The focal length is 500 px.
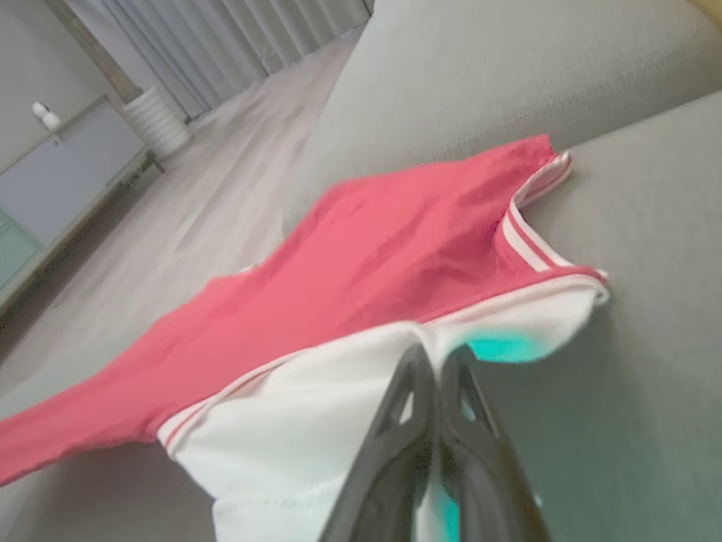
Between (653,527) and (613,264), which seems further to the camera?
(613,264)

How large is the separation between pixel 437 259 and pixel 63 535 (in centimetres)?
28.3

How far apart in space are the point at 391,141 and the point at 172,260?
1.464 m

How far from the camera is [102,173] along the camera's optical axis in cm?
278.8

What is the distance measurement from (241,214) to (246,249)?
319 mm

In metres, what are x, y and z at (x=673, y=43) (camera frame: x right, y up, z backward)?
(0.309, 0.228, -0.472)

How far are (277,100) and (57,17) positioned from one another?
1311 millimetres

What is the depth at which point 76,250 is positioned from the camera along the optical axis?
110.54 inches

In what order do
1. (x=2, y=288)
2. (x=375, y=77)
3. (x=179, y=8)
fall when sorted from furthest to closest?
(x=179, y=8)
(x=2, y=288)
(x=375, y=77)

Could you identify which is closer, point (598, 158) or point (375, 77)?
point (598, 158)

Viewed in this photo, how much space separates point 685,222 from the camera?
0.225m

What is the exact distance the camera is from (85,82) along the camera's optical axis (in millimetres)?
3213

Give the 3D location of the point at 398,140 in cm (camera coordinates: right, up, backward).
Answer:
(4.6, 15.2, -59.9)

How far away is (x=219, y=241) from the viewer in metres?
1.773

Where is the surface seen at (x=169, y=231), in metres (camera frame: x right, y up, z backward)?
(-0.772, 0.154, -2.176)

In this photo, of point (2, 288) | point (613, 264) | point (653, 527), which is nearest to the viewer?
point (653, 527)

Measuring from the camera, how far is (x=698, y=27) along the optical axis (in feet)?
1.556

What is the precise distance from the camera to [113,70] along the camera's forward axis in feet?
10.705

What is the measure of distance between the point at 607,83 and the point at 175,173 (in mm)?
2803

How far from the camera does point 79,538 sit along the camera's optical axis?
29.8 centimetres

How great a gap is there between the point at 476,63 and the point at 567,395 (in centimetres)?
53.5

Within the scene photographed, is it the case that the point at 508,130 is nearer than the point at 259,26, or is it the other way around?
the point at 508,130

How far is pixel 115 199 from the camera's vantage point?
3260 mm
